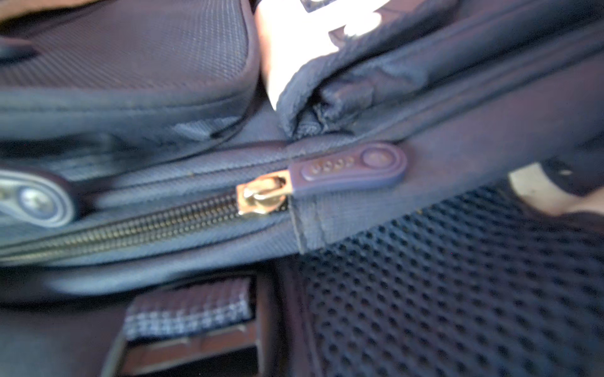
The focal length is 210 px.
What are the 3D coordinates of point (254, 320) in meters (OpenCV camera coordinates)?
(-0.014, 0.037, 0.067)

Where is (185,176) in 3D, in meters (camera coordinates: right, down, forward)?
(-0.036, -0.005, 0.066)

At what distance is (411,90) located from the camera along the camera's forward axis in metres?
0.06

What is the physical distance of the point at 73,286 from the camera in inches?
2.42

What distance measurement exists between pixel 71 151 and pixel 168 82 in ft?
0.11

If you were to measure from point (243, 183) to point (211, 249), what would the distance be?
0.02 m

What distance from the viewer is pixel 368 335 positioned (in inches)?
2.67

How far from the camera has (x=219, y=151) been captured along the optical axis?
0.07m

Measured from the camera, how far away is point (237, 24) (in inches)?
3.76

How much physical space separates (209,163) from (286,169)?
25 mm

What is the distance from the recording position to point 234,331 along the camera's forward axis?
6.6 centimetres

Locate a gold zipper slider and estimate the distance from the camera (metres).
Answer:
(263,194), 0.062 metres

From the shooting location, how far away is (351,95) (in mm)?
61

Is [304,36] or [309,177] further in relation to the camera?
[304,36]

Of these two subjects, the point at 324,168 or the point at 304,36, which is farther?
the point at 304,36

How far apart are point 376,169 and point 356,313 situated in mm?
44

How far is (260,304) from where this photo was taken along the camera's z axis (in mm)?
66
